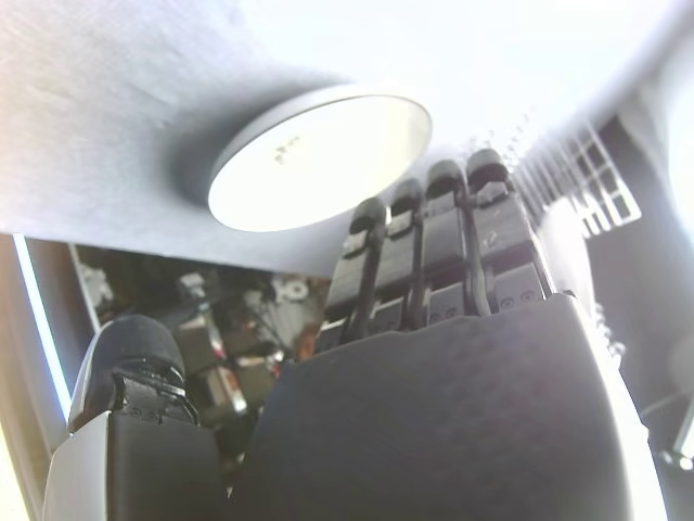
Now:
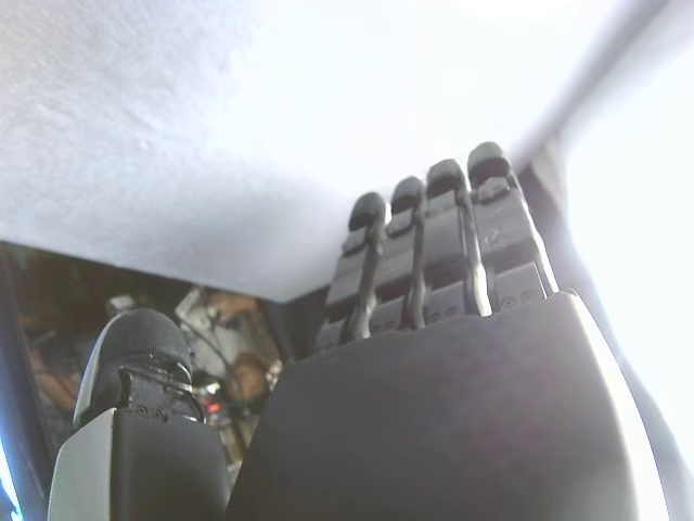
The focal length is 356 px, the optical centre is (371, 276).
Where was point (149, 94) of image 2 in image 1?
[152, 62]
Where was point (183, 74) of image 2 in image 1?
[187, 30]
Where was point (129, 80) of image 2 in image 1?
[125, 45]
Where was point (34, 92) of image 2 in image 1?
[19, 72]
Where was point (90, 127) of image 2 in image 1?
[95, 108]
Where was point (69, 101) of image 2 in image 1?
[63, 79]
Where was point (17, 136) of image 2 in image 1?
[18, 126]
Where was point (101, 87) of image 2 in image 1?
[94, 57]
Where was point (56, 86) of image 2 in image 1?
[42, 61]
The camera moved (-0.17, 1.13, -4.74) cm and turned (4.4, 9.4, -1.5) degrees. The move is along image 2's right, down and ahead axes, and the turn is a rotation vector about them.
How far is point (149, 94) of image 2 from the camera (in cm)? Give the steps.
In image 1: (152, 62)
Lens distortion: small
With the camera's turn undone = (152, 62) rotated by (-4.4, -9.4, 1.5) degrees = (81, 68)
Shift in x = 81 - 149 = -68 px
Pixels from centre = 81 - 371 = -290 px
Depth = (focal length * move right - pixels from centre * move ahead) / shift = (356 * (-0.17) - (-290) * (-4.74)) / (-68) = (-60.52 - 1374.6) / (-68) = -1435.12 / (-68) = 21.1 cm
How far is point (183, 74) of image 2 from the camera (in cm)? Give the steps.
In image 1: (187, 30)
Lens distortion: small
With the camera's turn undone = (187, 30) rotated by (-4.4, -9.4, 1.5) degrees = (125, 40)
Shift in x = 125 - 183 = -58 px
Pixels from centre = 125 - 371 = -246 px
Depth = (focal length * move right - pixels from centre * move ahead) / shift = (356 * (-0.17) - (-246) * (-4.74)) / (-58) = (-60.52 - 1166.04) / (-58) = -1226.56 / (-58) = 21.1 cm
